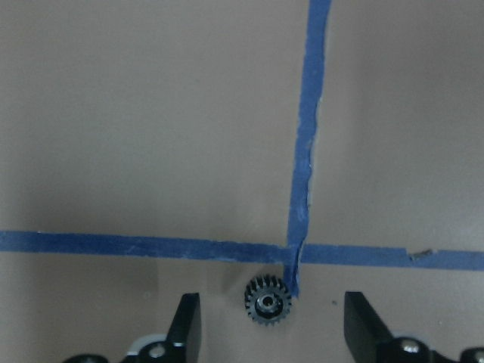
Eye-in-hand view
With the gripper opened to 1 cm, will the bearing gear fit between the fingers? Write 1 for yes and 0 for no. 0
